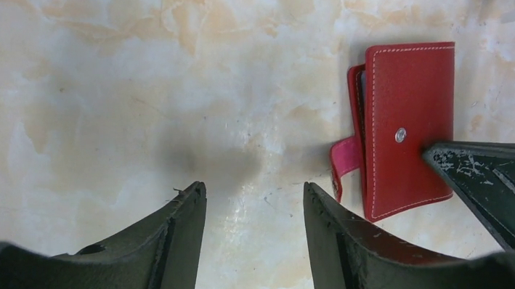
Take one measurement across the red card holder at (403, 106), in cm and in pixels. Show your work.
True size ≈ 10.2 cm
Opposite edges: (390, 215), (392, 45)
Apparent size = √((392 - 390)² + (215 - 45)²) = 170 px
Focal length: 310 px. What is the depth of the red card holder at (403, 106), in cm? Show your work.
Depth = focal length × true size / apparent size = 310 × 10.2 / 170 = 18.6 cm
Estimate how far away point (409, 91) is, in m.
0.185
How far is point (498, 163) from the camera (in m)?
0.169
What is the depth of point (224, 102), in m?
0.160
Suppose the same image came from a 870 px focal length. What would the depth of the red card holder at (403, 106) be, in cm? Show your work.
Depth = focal length × true size / apparent size = 870 × 10.2 / 170 = 52.2 cm
